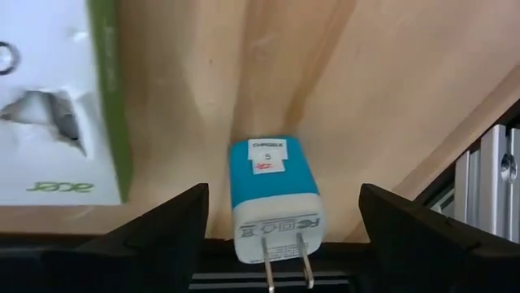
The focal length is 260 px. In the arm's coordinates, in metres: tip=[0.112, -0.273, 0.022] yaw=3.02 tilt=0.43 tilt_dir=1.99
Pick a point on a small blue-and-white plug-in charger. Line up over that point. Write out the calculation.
Small blue-and-white plug-in charger: at (273, 197)
Going straight down, the gripper lands at: (286, 194)
Gap right in the image ≈ -0.010 m
Gap up in the image ≈ 0.020 m
Image right, in the arm's axes = (cos(yaw), sin(yaw)) = (cos(3.02), sin(3.02)) = (-0.993, 0.121)
Image up, in the arm's axes = (-sin(yaw), cos(yaw)) = (-0.121, -0.993)
Move = gap right × image right + gap up × image up = -0.010 × (-0.993, 0.121) + 0.020 × (-0.121, -0.993) = (0.008, -0.021) m
Target = tip + move = (0.112, -0.273) + (0.008, -0.021) = (0.120, -0.294) m
Distance to move = √(0.008² + (-0.021)²) = 0.022 m
Lined up already (within 0.02 m)? 0.022 ≥ 0.02, so no
